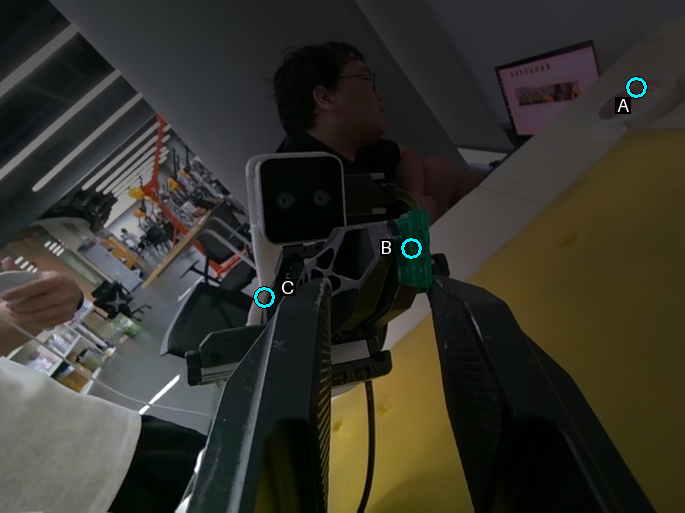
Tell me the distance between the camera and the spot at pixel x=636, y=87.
Maybe 0.551 metres.
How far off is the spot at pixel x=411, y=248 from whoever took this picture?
Looks like 0.100 metres.
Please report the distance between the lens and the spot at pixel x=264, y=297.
Approximately 0.201 metres.
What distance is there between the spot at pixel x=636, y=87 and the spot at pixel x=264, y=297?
0.604 metres or so.
